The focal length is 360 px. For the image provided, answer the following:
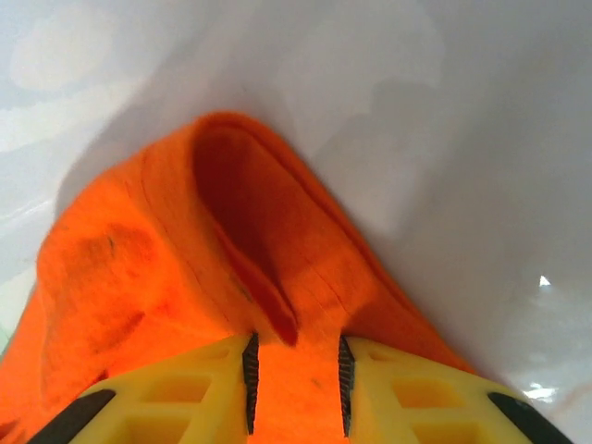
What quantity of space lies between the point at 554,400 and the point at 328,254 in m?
0.057

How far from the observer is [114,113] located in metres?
0.088

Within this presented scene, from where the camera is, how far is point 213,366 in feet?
0.237

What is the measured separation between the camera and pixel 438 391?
6.9 centimetres

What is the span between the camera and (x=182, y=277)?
9.4 centimetres

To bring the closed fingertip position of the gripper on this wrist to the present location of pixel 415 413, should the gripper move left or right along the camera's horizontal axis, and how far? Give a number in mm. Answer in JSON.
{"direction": "right", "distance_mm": 18}

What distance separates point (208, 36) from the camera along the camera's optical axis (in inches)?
2.66

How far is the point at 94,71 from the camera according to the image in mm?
84

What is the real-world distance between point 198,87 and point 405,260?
55mm

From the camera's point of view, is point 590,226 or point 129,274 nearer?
point 590,226

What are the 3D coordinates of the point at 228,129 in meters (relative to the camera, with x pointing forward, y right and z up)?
(0.073, -0.013, 0.019)

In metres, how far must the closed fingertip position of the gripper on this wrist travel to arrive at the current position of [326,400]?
0.026

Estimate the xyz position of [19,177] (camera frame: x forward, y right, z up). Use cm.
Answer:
(12.1, -9.2, 1.5)

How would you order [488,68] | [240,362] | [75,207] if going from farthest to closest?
[75,207] > [240,362] > [488,68]

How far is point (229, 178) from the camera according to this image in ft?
0.262

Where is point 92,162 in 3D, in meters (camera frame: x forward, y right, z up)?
(0.101, -0.056, 0.017)

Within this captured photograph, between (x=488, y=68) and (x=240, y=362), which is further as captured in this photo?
(x=240, y=362)

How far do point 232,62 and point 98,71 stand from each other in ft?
0.122

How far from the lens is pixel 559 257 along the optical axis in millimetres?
61

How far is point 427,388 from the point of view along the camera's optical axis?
0.071 metres

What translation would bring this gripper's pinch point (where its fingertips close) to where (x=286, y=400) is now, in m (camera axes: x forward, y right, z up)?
(0.022, -0.004, -0.023)

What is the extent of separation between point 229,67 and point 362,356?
65mm

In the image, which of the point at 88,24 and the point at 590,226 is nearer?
the point at 590,226

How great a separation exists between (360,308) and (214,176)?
4.5 centimetres

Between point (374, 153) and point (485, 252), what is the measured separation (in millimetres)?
27

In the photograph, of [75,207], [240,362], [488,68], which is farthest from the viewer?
[75,207]

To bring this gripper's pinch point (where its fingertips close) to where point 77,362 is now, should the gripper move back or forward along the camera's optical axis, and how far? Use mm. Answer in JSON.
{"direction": "forward", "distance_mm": 36}
